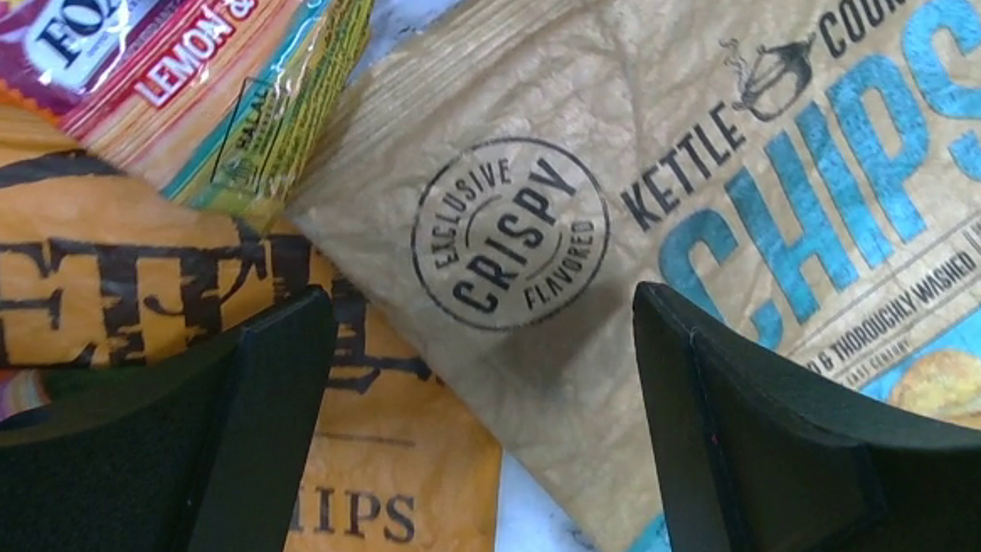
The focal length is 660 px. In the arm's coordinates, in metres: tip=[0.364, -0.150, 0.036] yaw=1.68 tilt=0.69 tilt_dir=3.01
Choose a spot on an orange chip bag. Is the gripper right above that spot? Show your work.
Orange chip bag: at (105, 293)
Going straight down, the gripper lands at: (480, 293)
Gap right in the image ≈ -0.085 m
Gap up in the image ≈ 0.001 m
Image right, in the arm's axes = (cos(yaw), sin(yaw)) = (cos(1.68), sin(1.68)) = (-0.109, 0.994)
Image up, in the arm's axes = (-sin(yaw), cos(yaw)) = (-0.994, -0.109)
Move = gap right × image right + gap up × image up = -0.085 × (-0.109, 0.994) + 0.001 × (-0.994, -0.109) = (0.008, -0.085) m
Goal = tip + move = (0.364, -0.150) + (0.008, -0.085) = (0.372, -0.235) m
Length of the move = √(0.008² + (-0.085)²) = 0.085 m
Lined up (within 0.02 m)? 0.085 ≥ 0.02, so no
